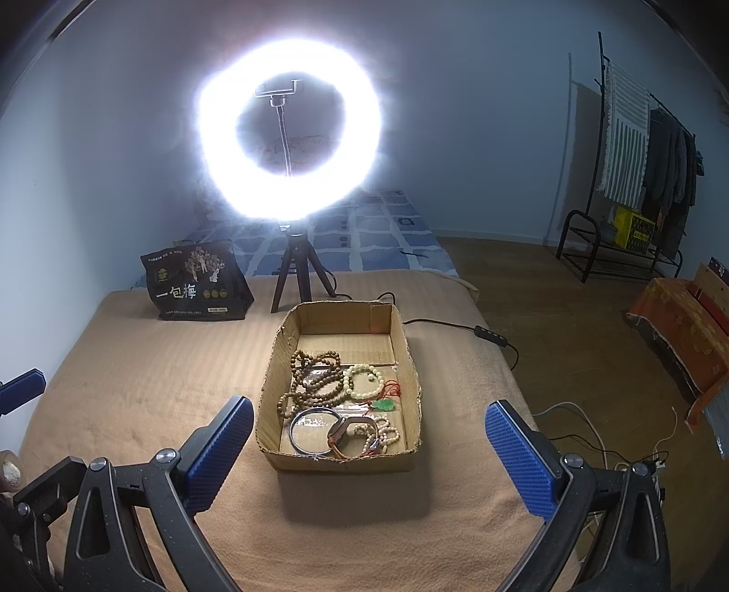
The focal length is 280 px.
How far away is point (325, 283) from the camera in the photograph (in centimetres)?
55.3

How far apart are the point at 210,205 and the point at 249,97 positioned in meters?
0.948

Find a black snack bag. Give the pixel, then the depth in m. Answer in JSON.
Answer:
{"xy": [196, 283], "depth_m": 0.488}

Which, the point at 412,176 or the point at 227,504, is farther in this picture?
the point at 412,176

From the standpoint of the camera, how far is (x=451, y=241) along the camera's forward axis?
1.747m

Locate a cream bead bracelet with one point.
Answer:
(365, 381)

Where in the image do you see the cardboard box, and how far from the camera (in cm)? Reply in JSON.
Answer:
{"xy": [274, 387], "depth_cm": 33.5}

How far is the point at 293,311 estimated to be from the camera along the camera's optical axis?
43.9cm

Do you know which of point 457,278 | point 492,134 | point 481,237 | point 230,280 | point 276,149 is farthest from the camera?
point 481,237

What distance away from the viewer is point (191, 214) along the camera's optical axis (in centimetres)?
102.3

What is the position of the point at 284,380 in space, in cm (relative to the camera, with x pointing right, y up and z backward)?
(-11.5, -9.0, -37.1)

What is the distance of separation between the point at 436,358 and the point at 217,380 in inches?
13.96

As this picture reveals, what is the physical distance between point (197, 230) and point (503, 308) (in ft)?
4.674

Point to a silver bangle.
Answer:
(312,431)

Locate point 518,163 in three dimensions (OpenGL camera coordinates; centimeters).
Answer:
(100.6, 101.2, -145.9)

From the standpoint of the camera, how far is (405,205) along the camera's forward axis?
123.8 cm

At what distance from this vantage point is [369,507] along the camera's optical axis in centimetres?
25.3

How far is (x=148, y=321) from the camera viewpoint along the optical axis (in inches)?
19.86

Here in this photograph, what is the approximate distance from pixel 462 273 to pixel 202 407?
1.333m

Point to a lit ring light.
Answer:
(290,132)

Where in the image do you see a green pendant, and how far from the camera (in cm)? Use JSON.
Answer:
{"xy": [385, 404], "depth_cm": 36.0}

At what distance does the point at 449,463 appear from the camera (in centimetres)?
29.5

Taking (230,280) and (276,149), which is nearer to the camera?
(230,280)
